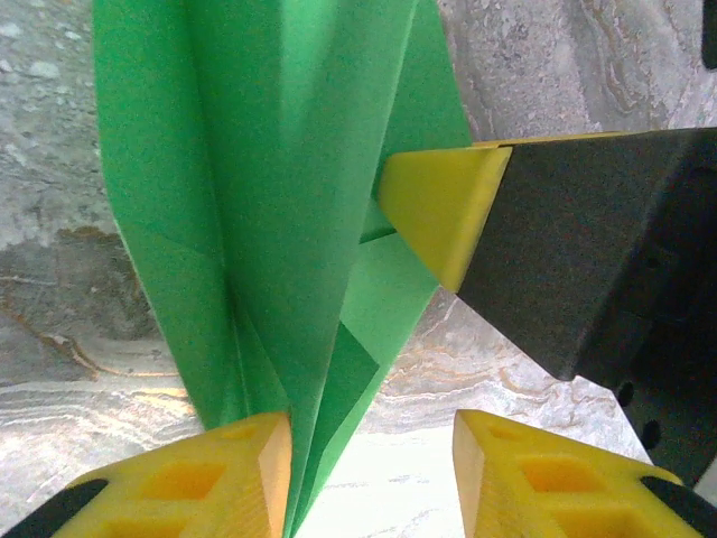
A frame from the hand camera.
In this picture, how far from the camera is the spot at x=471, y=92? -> 14.8 centimeters
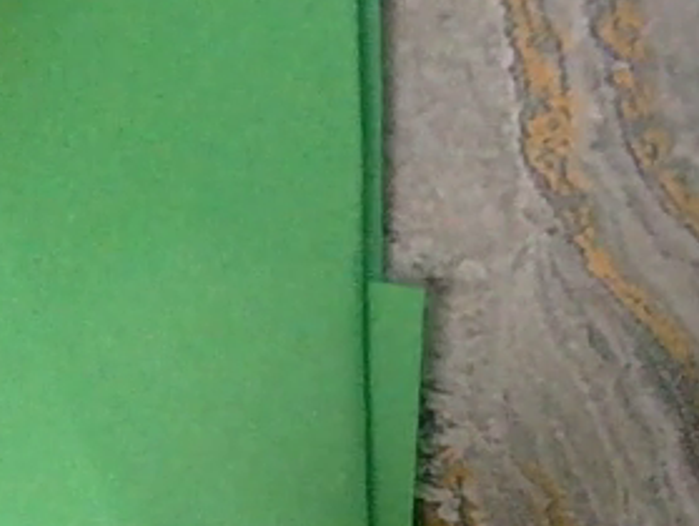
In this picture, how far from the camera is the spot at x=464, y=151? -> 7.3 centimeters
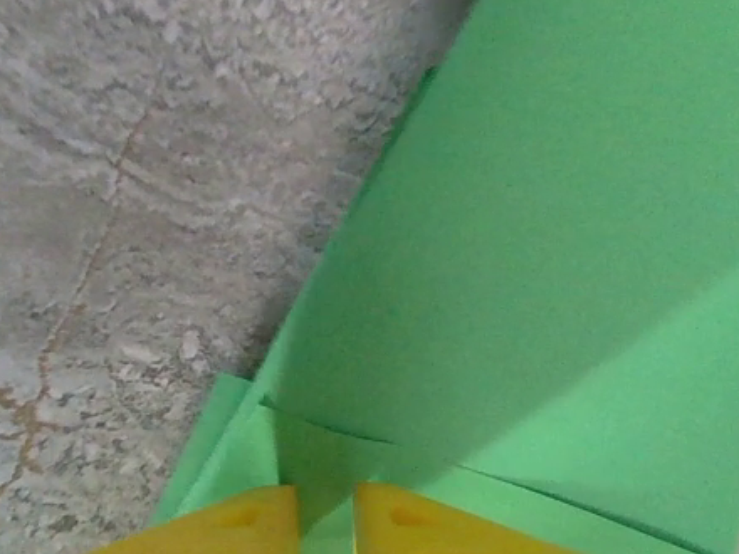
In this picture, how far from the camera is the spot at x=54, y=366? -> 7.8 centimeters
